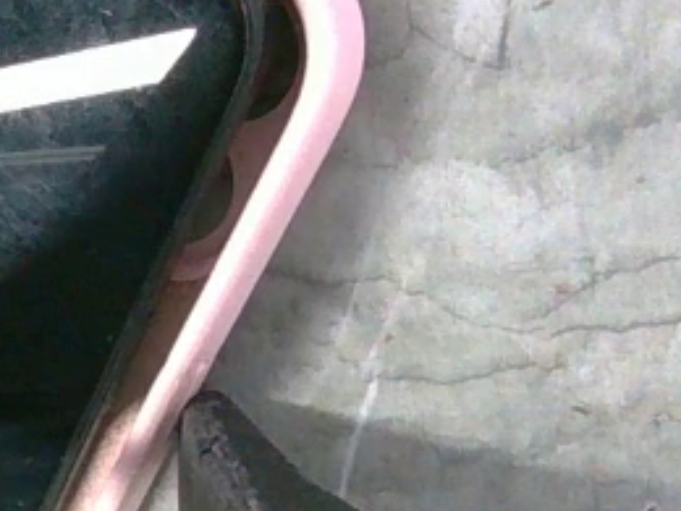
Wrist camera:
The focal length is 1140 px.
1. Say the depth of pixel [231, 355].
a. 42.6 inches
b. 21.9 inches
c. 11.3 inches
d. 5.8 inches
d
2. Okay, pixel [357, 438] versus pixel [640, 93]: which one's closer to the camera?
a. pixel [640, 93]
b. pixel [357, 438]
a
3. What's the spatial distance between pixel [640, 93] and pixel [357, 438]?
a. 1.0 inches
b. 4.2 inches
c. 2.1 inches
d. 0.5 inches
c
